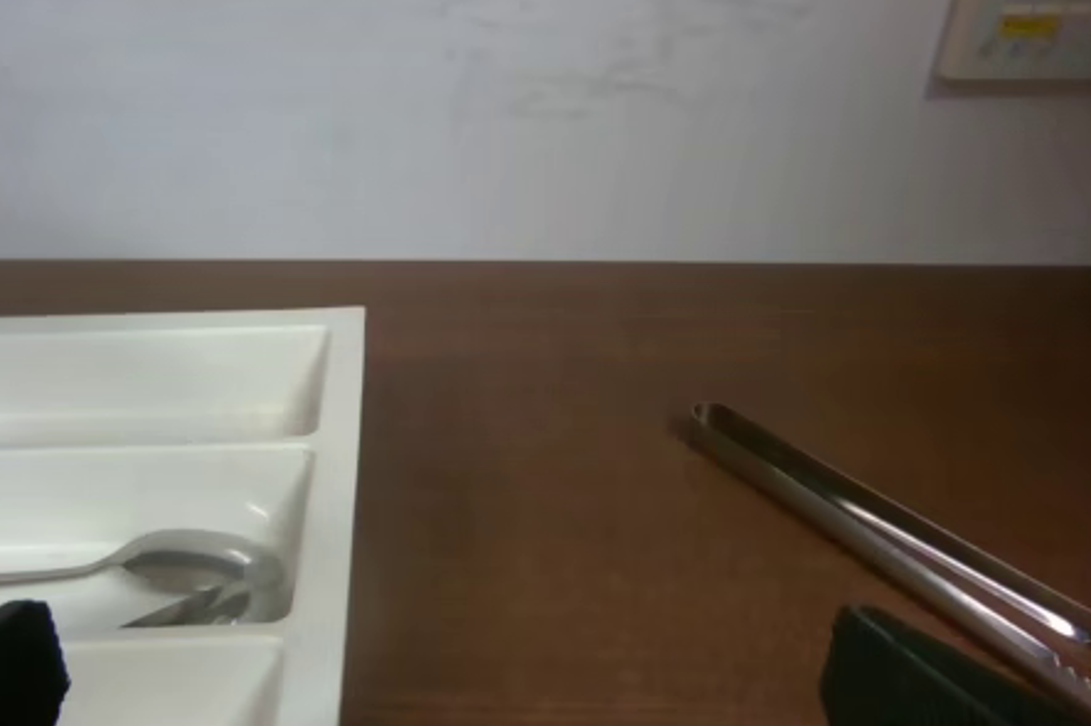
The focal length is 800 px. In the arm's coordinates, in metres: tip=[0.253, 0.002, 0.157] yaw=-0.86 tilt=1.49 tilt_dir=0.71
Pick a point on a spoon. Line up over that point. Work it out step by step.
Spoon: at (181, 559)
Going straight down, the gripper lands: below the image
Gap right in the image ≈ -0.106 m
Gap up in the image ≈ 0.179 m
Image right, in the arm's axes = (cos(yaw), sin(yaw)) = (cos(-0.86), sin(-0.86)) = (0.652, -0.758)
Image up, in the arm's axes = (-sin(yaw), cos(yaw)) = (0.758, 0.652)
Move = gap right × image right + gap up × image up = -0.106 × (0.652, -0.758) + 0.179 × (0.758, 0.652) = (0.067, 0.197) m
Goal = tip + move = (0.253, 0.002) + (0.067, 0.197) = (0.320, 0.199) m
Distance to move = √(0.067² + 0.197²) = 0.208 m
Lined up already (within 0.02 m)? 0.208 ≥ 0.02, so no
